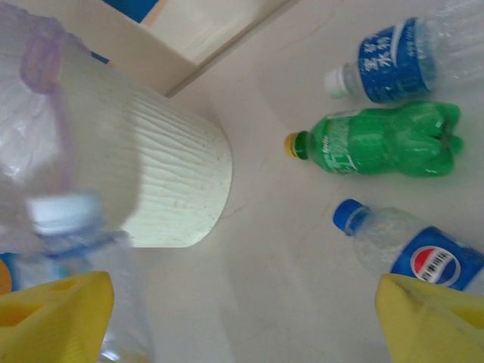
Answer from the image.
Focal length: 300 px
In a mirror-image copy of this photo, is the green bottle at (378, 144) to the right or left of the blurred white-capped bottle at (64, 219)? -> Left
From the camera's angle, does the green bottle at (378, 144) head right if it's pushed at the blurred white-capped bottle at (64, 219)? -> No
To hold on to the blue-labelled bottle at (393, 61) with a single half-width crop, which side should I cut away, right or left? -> Left
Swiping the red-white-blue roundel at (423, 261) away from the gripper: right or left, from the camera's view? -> Right
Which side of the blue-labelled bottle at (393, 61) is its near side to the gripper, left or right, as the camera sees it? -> Left
